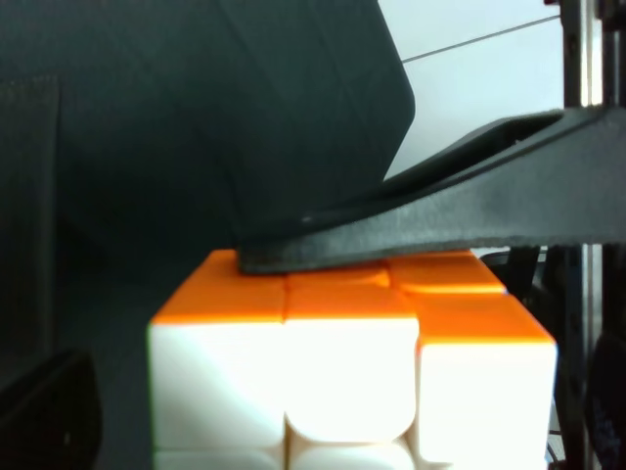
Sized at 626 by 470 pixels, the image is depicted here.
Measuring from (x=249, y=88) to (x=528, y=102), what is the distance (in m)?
0.37

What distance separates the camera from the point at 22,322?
24.5 centimetres

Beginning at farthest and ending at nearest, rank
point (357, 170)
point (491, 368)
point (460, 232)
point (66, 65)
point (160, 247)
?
point (357, 170)
point (160, 247)
point (66, 65)
point (460, 232)
point (491, 368)

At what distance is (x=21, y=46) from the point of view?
0.27m

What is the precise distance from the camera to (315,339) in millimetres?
85

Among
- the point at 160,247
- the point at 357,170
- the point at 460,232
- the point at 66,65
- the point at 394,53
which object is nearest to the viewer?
the point at 460,232

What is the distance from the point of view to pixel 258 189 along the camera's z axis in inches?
16.53

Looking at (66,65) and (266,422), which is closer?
(266,422)

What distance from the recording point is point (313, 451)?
87mm

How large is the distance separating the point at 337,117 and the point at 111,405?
1.020 ft

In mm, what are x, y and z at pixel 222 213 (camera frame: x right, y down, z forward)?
(-58, -12, 386)

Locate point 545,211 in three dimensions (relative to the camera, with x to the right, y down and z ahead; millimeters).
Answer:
(41, -3, 105)

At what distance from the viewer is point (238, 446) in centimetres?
8.8

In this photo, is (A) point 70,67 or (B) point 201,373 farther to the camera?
(A) point 70,67

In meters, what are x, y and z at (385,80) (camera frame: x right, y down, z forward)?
(0.075, -0.153, 0.606)

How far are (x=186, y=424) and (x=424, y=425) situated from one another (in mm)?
34

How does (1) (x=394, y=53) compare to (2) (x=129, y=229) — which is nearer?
(2) (x=129, y=229)

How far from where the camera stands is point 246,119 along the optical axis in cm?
41.4

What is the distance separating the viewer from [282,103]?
1.486ft

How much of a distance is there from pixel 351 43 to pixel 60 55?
323 millimetres

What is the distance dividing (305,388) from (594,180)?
61 millimetres

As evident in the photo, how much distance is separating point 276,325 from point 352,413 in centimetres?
1.7

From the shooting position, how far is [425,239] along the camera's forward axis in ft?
0.35
